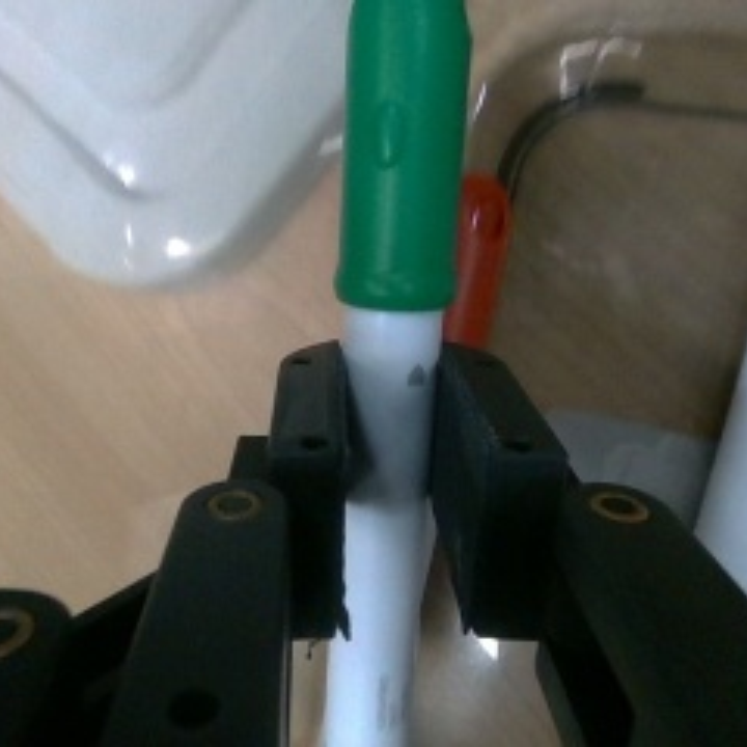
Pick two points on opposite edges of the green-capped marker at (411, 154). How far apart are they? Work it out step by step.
True size ≈ 1.5 cm
Endpoints: (346, 152), (458, 157)
Size in the image = √((458 - 346)² + (157 - 152)²) = 112 px
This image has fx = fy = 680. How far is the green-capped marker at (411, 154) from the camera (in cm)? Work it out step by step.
Depth = focal length × true size / size in the image = 680 × 1.5 / 112 = 9.1 cm
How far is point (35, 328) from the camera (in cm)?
18.5
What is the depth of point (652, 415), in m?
0.134
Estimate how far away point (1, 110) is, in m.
0.176
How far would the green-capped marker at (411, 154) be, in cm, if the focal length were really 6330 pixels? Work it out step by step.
Depth = focal length × true size / size in the image = 6330 × 1.5 / 112 = 84.8 cm
